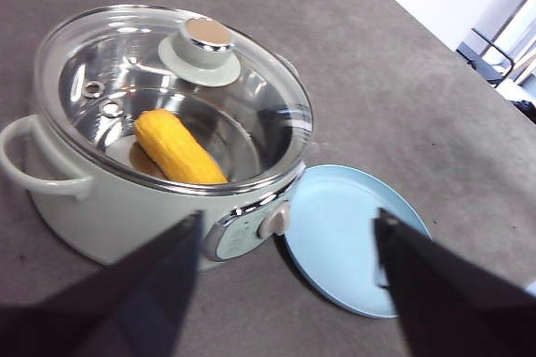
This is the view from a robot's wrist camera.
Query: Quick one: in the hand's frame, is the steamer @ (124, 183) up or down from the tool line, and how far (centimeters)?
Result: Down by 6.1 centimeters
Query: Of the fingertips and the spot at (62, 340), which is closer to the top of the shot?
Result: The fingertips
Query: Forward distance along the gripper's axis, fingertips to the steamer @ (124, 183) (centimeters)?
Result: Approx. 14.8 centimeters
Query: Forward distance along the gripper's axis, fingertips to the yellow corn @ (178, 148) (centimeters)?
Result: Approx. 24.9 centimeters
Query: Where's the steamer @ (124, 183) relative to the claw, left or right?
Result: Left
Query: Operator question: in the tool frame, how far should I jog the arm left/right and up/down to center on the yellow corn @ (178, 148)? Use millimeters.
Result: Left by 103 millimeters, down by 76 millimeters
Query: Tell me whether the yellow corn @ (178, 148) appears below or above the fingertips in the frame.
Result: Above
